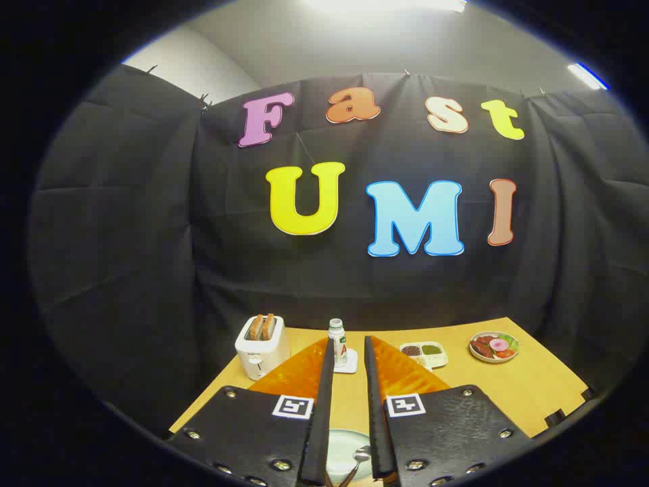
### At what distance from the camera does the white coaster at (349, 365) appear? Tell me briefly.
It's 56.7 cm away.

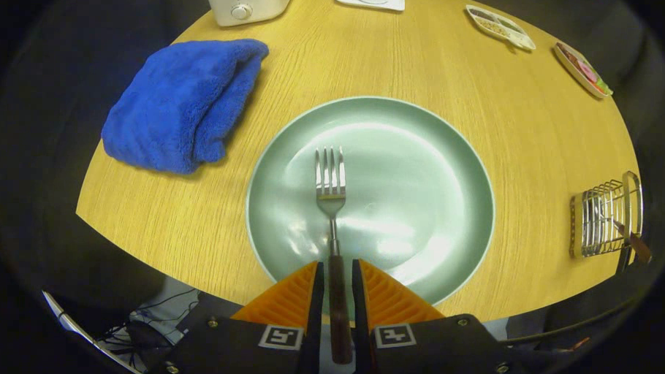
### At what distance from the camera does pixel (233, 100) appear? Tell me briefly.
It's 17.9 cm away.

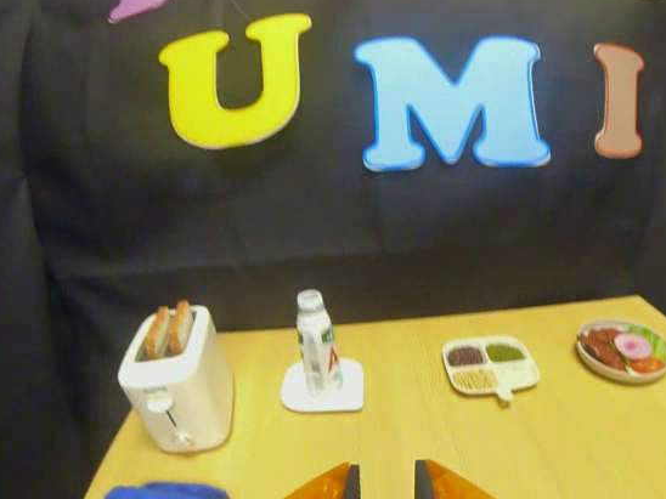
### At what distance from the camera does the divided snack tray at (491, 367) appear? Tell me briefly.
It's 60.5 cm away.

